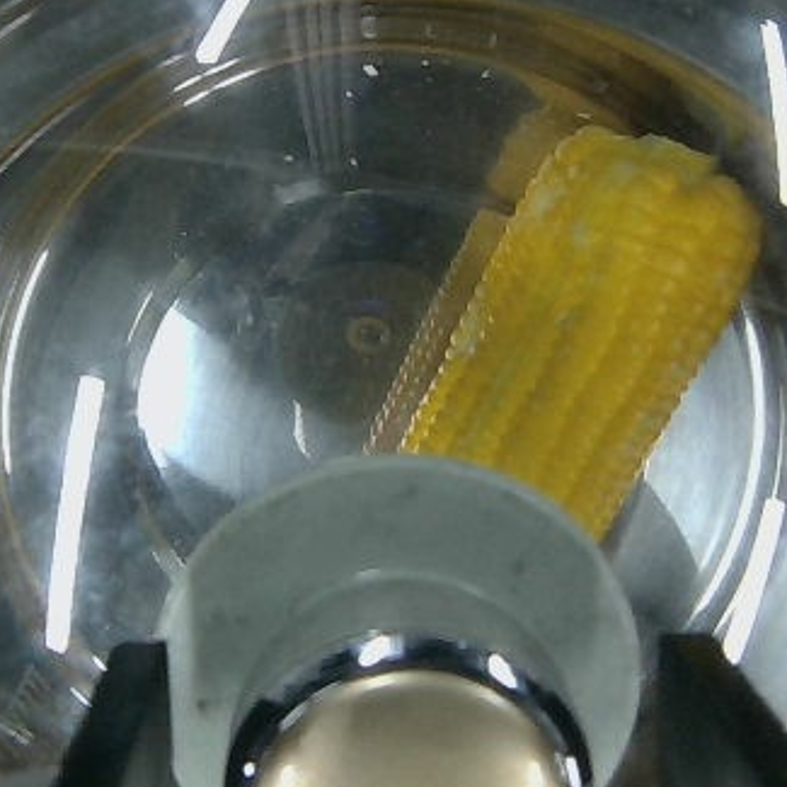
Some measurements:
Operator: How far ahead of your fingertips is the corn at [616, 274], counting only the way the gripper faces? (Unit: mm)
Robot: 71
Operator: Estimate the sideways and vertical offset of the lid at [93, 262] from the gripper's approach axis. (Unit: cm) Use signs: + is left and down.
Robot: (6.5, -5.3)
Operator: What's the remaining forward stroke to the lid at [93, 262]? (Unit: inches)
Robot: 3.8
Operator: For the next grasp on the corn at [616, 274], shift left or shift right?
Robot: right
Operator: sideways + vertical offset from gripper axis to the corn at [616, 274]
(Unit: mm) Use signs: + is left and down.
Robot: (-45, -53)
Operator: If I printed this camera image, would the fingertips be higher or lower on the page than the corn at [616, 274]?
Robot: lower
